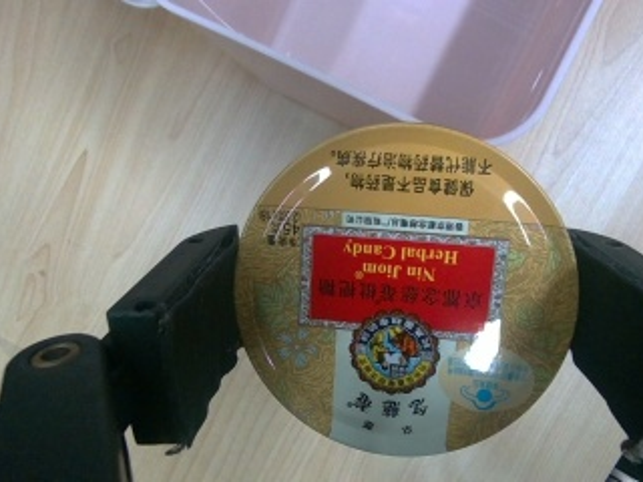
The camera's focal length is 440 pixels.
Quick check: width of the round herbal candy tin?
6.7 centimetres
